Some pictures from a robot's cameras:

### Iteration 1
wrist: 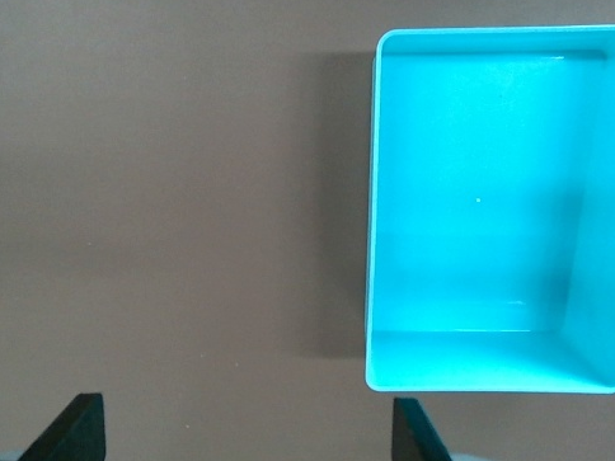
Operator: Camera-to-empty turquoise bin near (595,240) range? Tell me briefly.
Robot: About 19.5 inches from the camera.

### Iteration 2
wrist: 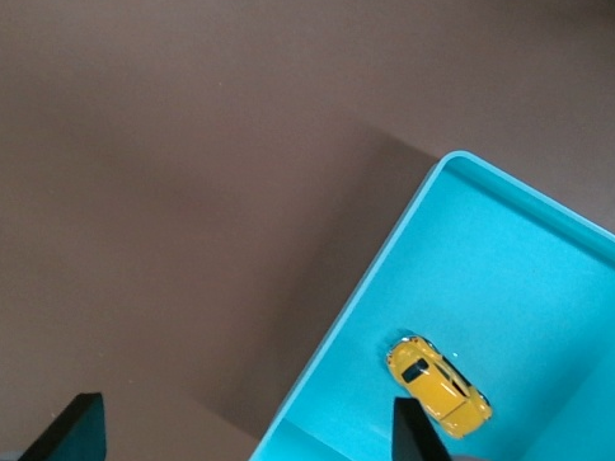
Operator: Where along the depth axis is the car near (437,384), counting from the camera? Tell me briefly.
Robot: 17.2 inches or so.
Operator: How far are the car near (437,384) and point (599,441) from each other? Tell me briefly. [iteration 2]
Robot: approx 4.9 inches
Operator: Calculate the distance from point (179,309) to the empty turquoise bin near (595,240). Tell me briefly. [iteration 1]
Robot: Best guess: 17.4 inches.
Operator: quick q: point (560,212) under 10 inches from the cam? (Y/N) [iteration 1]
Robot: N
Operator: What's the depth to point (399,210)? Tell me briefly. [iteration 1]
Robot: Maybe 20.4 inches.
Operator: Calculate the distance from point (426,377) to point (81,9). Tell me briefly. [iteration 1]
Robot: Looks like 19.2 inches.
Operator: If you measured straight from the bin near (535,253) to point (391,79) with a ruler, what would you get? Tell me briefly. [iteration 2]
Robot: About 7.8 inches.
